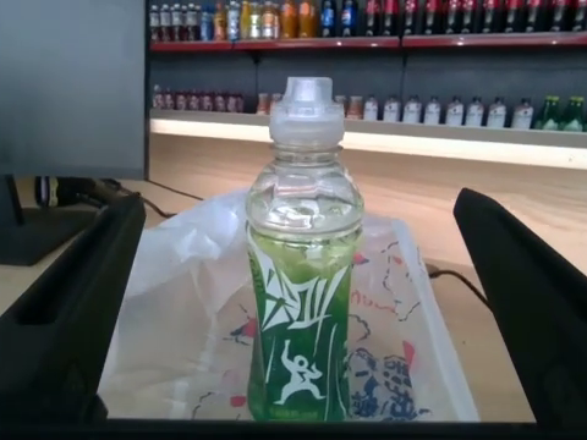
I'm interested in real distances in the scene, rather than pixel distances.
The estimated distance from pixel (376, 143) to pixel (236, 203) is 9 in.
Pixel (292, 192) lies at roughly 7 in from the camera.
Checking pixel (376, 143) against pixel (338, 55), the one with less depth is pixel (376, 143).
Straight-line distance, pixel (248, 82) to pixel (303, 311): 88 in.
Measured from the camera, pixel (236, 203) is 13 in away.
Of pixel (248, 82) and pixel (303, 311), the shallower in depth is pixel (303, 311).
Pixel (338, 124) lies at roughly 7 in from the camera.
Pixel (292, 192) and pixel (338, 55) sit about 84 in from each other.
